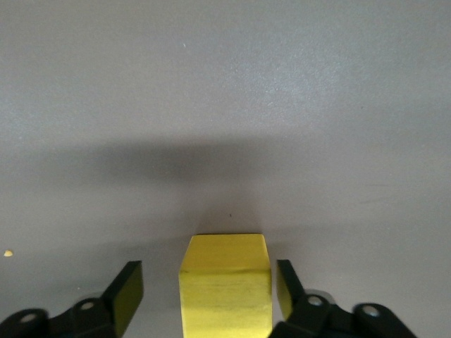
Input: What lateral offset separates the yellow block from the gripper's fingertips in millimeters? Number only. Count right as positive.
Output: 9
